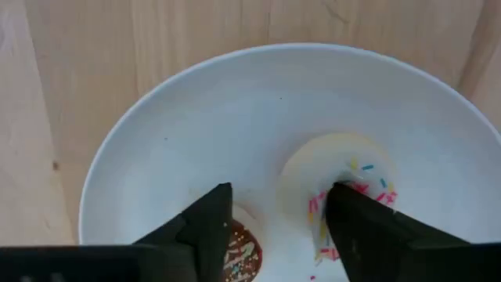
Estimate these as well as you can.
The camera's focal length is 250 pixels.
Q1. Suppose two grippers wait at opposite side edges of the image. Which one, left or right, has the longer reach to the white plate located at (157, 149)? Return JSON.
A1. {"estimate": "right"}

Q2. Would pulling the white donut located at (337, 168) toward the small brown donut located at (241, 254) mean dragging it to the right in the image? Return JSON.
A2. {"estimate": "no"}

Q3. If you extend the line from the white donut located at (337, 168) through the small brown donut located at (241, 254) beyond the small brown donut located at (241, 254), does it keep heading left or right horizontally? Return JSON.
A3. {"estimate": "left"}

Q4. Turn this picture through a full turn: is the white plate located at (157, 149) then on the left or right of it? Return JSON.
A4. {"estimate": "left"}

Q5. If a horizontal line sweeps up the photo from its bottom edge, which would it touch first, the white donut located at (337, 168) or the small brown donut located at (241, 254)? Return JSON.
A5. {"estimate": "the small brown donut"}

